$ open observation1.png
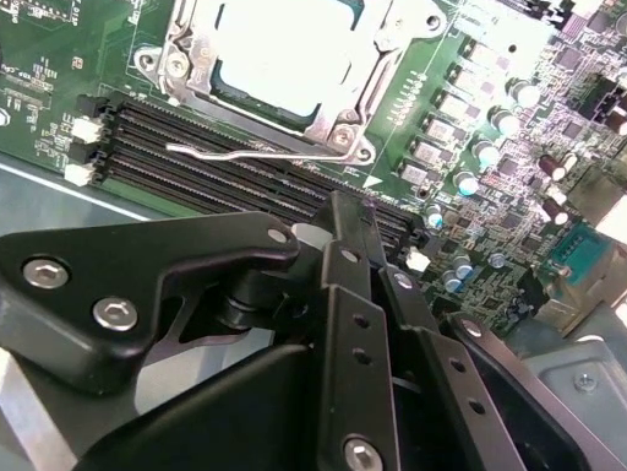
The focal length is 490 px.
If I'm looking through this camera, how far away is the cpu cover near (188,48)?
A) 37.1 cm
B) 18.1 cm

B

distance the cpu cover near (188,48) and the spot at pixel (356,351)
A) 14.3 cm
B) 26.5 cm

A

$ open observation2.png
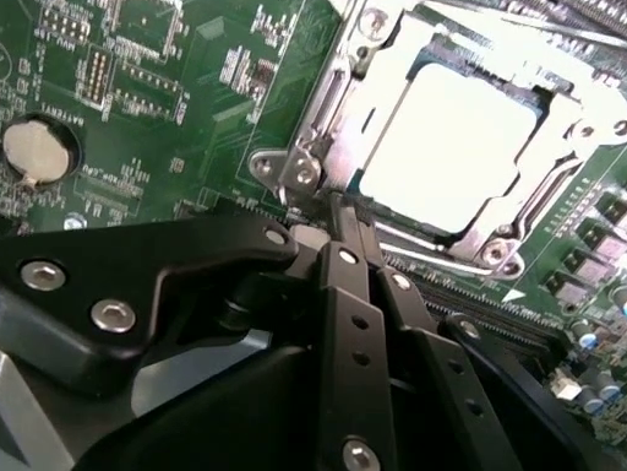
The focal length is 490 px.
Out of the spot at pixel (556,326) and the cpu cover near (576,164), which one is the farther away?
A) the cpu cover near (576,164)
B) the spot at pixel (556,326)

B

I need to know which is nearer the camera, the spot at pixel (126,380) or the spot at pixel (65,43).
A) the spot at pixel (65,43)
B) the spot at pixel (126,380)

B

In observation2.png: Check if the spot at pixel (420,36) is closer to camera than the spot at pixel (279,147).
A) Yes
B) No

A

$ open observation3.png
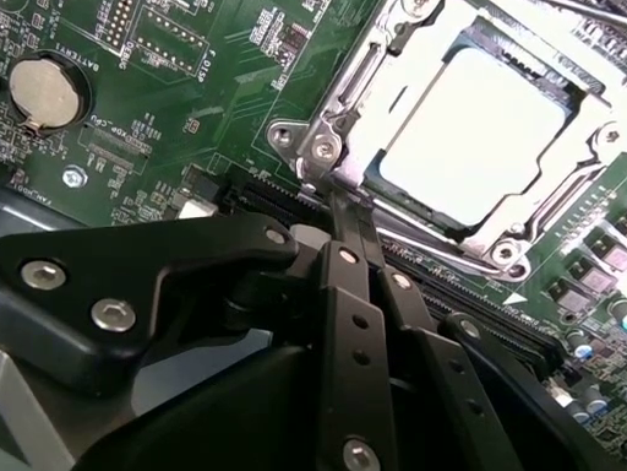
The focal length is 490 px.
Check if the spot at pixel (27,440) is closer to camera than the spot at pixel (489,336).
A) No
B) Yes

B

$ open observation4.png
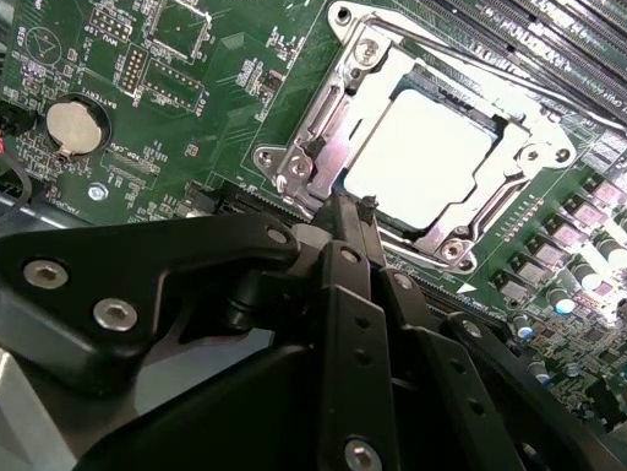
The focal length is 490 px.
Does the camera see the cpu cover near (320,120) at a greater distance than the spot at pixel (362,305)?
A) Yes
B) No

A

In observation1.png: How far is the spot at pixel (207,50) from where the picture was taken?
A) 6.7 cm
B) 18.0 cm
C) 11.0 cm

B

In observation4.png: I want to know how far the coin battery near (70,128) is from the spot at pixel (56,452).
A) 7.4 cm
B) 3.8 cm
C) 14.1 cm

C

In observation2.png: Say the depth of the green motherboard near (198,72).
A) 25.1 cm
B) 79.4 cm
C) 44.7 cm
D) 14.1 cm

D

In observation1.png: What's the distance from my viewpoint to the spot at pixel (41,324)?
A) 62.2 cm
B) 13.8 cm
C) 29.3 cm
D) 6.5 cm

D

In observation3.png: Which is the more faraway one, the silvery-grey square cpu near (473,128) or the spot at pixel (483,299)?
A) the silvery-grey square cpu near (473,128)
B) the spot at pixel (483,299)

B

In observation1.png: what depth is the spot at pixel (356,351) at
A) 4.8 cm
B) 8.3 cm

B

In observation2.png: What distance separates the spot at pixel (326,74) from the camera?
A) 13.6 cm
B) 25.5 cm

A

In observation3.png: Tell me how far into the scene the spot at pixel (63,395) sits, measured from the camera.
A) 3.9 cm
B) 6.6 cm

B

